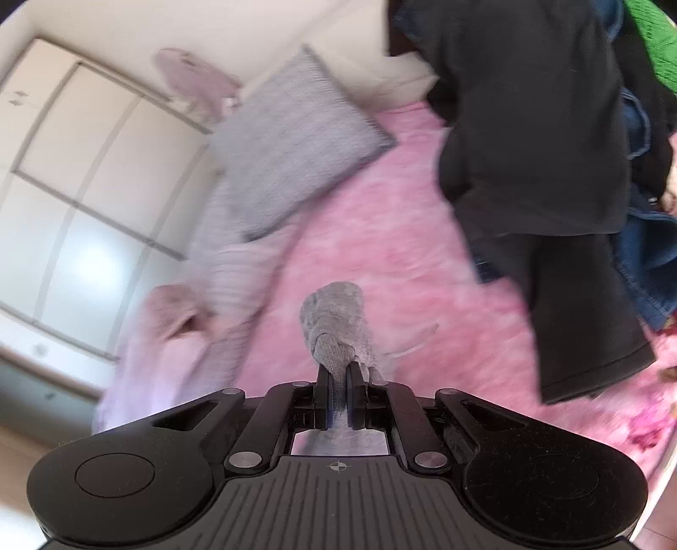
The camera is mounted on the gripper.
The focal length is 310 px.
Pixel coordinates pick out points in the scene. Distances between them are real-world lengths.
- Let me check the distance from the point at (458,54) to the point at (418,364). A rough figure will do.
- The point at (418,364) lies at a distance from the point at (458,54) of about 39 cm.
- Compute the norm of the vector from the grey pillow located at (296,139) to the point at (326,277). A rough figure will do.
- The vector from the grey pillow located at (296,139) to the point at (326,277) has a length of 34 cm.
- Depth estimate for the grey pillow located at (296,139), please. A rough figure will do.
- The distance from the camera to the grey pillow located at (296,139) is 67 cm.
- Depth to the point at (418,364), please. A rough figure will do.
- Along the camera's viewing axis, the point at (418,364) is 41 cm out.
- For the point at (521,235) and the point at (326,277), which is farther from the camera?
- Of the point at (521,235) and the point at (326,277), the camera is farther from the point at (326,277).
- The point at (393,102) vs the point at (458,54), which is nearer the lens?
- Between the point at (393,102) and the point at (458,54), the one closer to the camera is the point at (458,54).
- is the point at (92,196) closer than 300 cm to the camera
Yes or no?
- yes
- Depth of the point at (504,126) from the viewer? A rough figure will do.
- Relative to the camera, the point at (504,126) sits at a depth of 25 cm.
